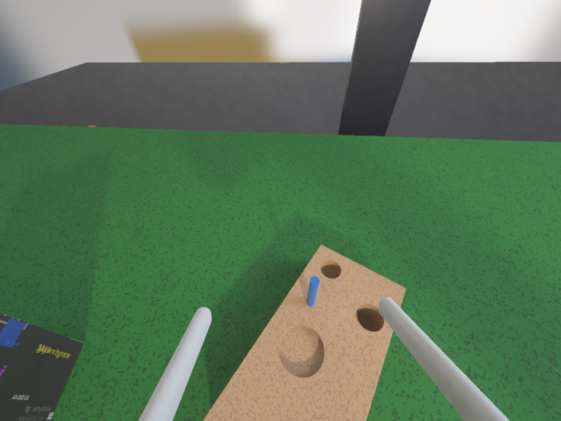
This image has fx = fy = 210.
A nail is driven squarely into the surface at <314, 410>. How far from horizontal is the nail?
90 deg

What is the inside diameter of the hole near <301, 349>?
0.035 m

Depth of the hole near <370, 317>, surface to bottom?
0.027 m

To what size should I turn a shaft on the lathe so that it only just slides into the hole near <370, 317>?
0.022 m

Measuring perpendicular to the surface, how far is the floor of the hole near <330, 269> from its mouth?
0.015 m

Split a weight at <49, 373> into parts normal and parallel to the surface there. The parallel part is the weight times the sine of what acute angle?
90 deg

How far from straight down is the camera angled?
44 deg

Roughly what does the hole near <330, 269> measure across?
0.020 m

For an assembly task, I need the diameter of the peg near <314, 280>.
0.007 m

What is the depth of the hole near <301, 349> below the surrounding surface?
0.005 m

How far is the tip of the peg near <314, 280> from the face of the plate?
0.042 m

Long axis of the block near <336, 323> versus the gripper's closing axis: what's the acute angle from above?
52 deg

